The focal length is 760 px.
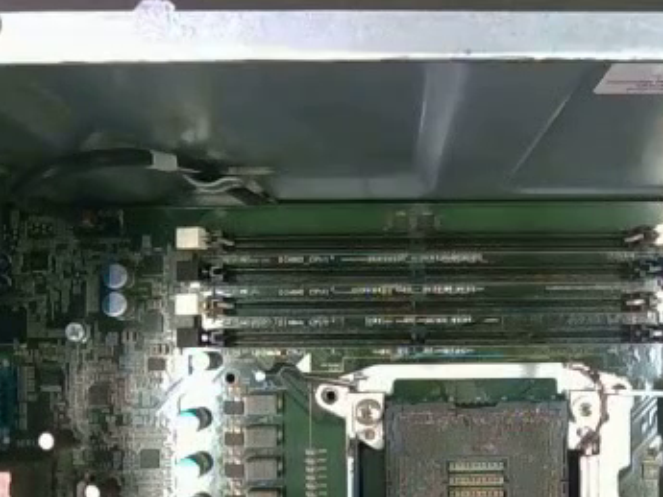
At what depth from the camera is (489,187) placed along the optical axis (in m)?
0.234

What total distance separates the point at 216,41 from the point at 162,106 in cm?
6.6

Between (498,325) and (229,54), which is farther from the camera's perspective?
(498,325)

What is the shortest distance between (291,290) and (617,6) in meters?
0.165

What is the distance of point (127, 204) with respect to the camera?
25.9cm

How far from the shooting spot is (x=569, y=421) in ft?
0.774

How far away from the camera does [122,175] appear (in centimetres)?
22.3

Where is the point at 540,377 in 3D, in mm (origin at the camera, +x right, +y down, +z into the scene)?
(68, 42, 240)

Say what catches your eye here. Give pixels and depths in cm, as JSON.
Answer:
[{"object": "bare socket", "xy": [469, 461], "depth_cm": 23.7}]

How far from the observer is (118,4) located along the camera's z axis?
0.107m

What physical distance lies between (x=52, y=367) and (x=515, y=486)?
0.156m

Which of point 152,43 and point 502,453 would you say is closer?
point 152,43

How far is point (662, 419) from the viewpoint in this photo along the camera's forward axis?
23.7 centimetres

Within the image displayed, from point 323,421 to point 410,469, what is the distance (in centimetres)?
3.2

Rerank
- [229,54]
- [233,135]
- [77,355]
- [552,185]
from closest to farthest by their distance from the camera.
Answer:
[229,54]
[233,135]
[552,185]
[77,355]

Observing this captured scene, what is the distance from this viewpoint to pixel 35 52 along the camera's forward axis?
108 mm

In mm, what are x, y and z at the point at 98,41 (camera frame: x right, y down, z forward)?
(-30, -27, 107)

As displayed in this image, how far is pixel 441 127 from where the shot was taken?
175 mm
